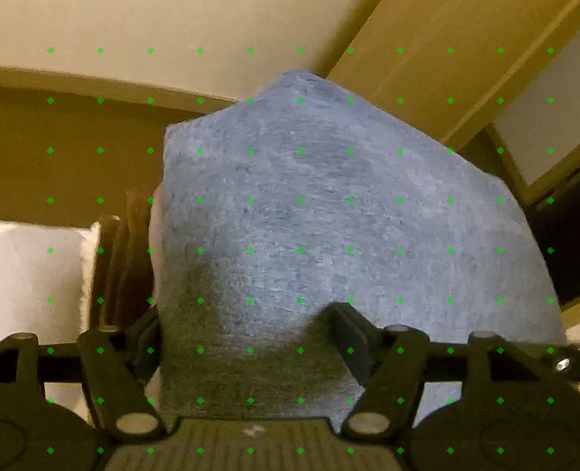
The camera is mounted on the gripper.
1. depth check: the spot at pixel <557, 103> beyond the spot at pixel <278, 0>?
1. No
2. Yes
2.
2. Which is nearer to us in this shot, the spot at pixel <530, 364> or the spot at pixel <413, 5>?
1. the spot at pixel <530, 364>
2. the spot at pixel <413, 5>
1.
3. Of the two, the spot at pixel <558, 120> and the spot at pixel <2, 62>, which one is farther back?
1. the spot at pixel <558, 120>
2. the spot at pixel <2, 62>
1.
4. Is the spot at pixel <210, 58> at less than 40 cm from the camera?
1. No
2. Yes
1.
